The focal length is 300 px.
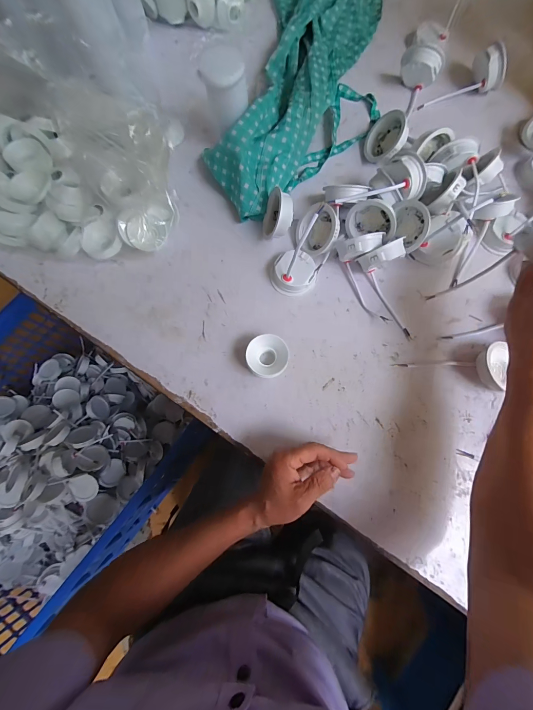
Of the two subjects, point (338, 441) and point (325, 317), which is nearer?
point (338, 441)

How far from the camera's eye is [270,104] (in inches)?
18.38

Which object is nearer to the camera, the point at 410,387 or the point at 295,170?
the point at 410,387

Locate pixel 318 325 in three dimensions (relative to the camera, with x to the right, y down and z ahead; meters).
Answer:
(0.077, -0.044, 0.442)

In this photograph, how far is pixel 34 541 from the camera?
33.44 inches

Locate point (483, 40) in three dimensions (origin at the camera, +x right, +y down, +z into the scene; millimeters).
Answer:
(418, -607, 572)

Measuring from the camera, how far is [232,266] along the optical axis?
467mm

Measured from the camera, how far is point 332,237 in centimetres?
42.3

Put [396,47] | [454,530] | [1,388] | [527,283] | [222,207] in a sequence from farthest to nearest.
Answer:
[1,388] → [396,47] → [222,207] → [454,530] → [527,283]

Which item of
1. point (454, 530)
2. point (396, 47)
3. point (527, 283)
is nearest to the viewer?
point (527, 283)

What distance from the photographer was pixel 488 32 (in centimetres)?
56.9

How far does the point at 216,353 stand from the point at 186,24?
26.44 inches

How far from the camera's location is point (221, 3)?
0.557 meters

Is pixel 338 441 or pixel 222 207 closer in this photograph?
pixel 338 441

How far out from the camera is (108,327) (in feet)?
1.444

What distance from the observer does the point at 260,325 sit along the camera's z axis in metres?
0.445

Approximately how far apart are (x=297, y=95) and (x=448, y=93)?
0.940 ft

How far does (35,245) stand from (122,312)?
0.558ft

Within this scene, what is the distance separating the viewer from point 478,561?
286 mm

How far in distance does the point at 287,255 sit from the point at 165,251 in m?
0.194

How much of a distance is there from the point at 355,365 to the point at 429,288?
0.171 meters

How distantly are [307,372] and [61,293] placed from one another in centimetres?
39.6

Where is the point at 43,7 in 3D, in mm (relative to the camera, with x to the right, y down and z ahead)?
(-306, -478, 408)
